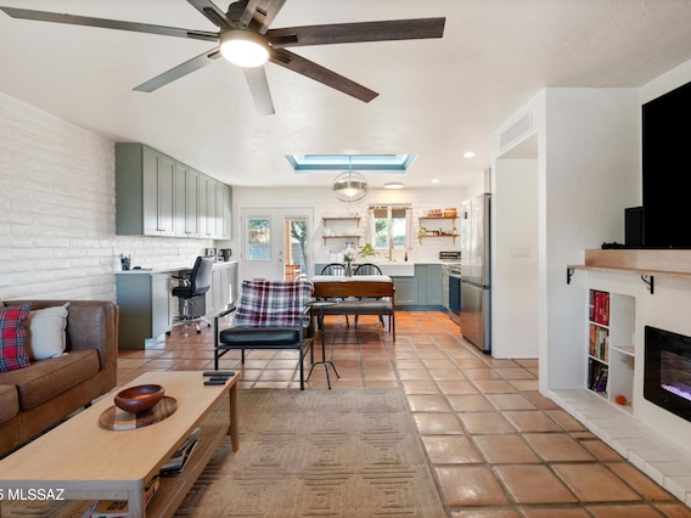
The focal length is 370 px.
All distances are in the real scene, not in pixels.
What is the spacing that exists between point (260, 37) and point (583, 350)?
124 inches

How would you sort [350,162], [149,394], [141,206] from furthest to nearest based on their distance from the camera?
[350,162]
[141,206]
[149,394]

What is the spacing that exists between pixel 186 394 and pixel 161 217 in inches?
145

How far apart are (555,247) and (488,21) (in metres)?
1.76

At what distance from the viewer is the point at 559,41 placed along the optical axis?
89.8 inches

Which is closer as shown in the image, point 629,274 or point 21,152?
point 629,274

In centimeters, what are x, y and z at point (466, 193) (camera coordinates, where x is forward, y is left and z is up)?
(743, -246, 132)

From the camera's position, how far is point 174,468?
5.40 ft

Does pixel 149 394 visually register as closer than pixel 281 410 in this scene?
Yes

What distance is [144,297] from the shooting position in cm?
438

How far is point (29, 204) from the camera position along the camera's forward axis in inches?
133

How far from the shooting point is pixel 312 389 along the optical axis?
307cm

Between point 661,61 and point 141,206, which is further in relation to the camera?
point 141,206

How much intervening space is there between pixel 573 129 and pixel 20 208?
4.77 metres

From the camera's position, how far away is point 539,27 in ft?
6.97

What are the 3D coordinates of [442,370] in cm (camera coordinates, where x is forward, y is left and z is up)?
(351, -93, -107)

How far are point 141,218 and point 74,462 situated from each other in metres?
3.78

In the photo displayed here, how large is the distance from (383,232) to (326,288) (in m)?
3.53

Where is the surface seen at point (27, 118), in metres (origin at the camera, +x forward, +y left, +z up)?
(3.34, 2.88, 1.27)

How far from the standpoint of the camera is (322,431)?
2.37 metres

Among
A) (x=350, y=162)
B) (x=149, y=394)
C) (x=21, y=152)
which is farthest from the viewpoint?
(x=350, y=162)

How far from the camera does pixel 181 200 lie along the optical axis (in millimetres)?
5529

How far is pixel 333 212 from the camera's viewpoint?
7.69 m
